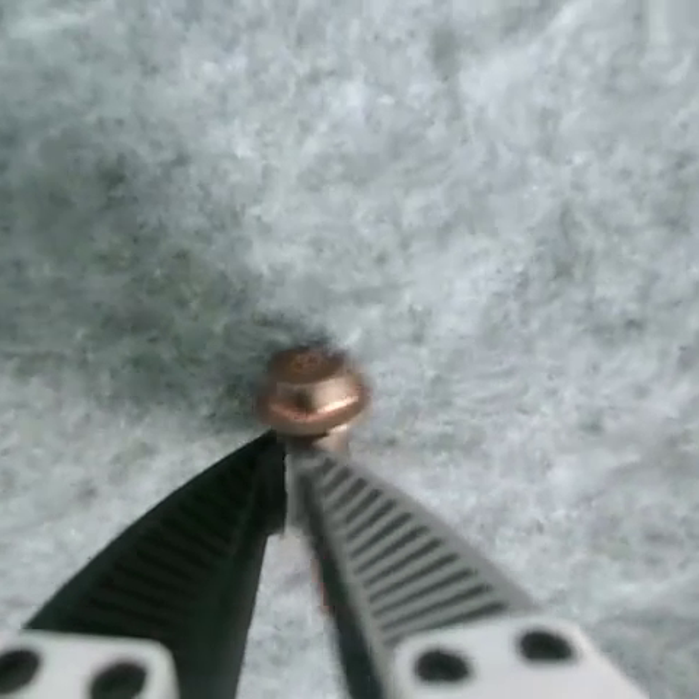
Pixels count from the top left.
**Question:** How wide must the gripper open to fit around the bolt? Give it in cm. Just the number.
**Answer:** 1.9

**Question:** Please tell me the depth of the bolt as seen from the camera. Give it in cm. Just the number.
**Answer:** 10.9

